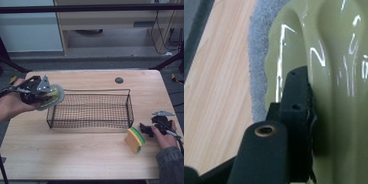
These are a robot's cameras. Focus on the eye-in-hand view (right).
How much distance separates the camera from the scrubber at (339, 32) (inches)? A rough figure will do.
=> roughly 3 in
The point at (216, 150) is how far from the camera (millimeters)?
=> roughly 431 mm
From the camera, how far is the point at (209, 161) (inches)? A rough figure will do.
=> roughly 17 in
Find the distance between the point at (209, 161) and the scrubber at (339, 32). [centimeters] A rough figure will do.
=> roughly 39 cm
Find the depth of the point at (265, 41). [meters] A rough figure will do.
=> roughly 0.13 m
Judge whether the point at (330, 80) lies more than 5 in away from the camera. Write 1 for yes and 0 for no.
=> 0
